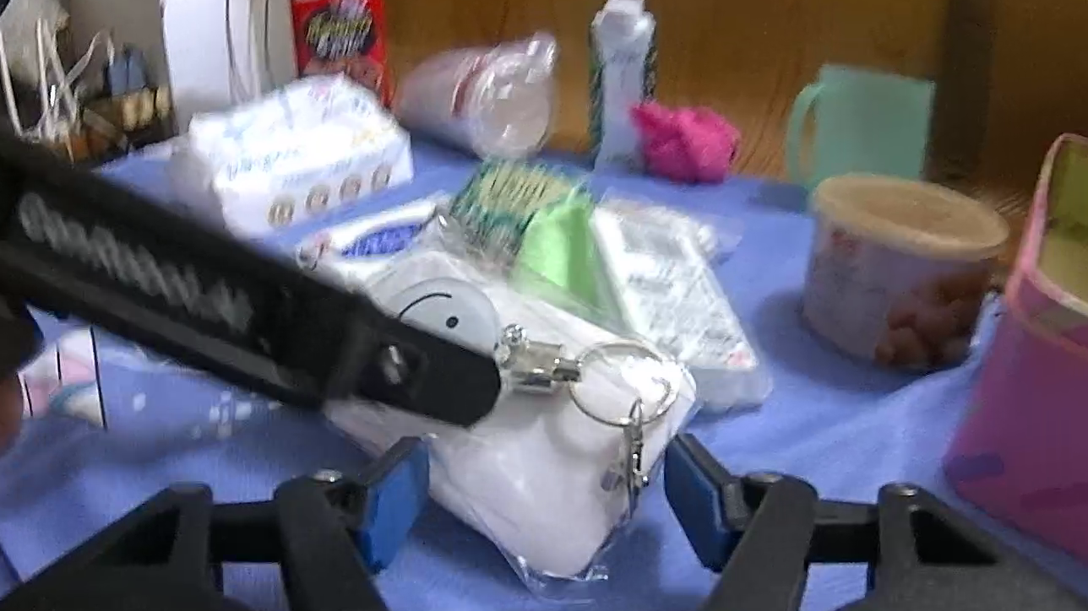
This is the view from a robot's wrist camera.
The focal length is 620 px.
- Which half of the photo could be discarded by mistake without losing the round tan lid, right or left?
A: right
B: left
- B: left
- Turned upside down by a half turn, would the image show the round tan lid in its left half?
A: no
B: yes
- B: yes
